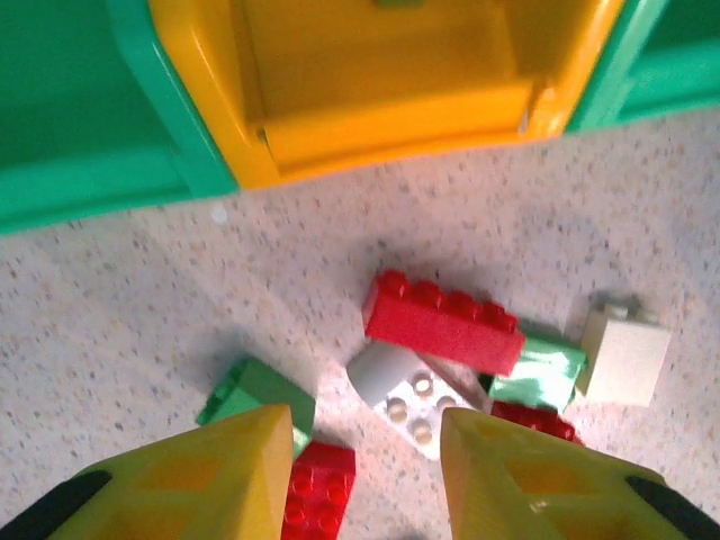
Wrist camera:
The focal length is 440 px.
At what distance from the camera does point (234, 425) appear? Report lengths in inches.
3.1in

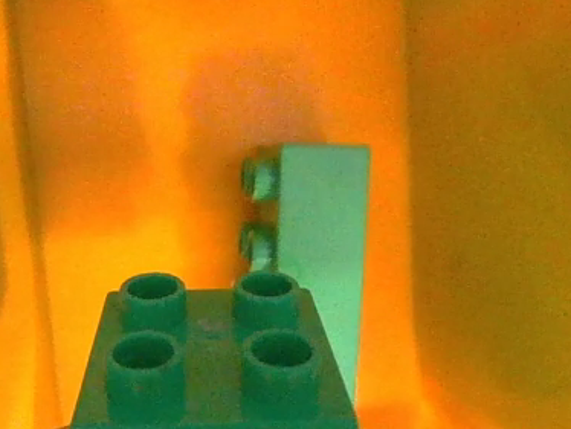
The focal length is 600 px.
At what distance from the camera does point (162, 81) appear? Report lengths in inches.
5.8in

